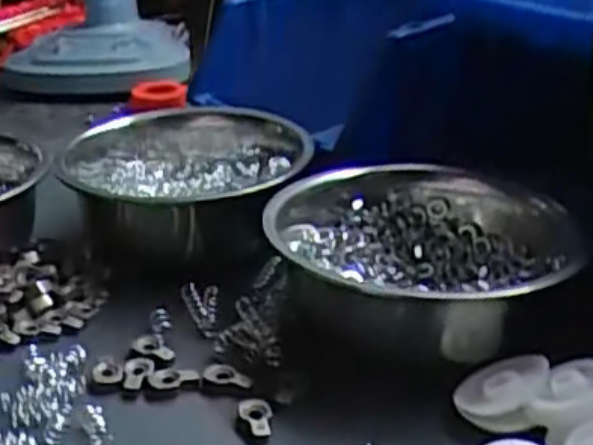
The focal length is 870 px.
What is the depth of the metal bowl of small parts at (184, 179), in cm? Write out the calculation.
Edge pixels: (55, 159), (312, 157)
True size ~ 18.6 cm
Size in pixels = sqrt((312 - 55)**2 + (159 - 157)**2) = 257 px
Depth = focal length * true size / size in pixels = 870 * 18.6 / 257 = 63.0 cm
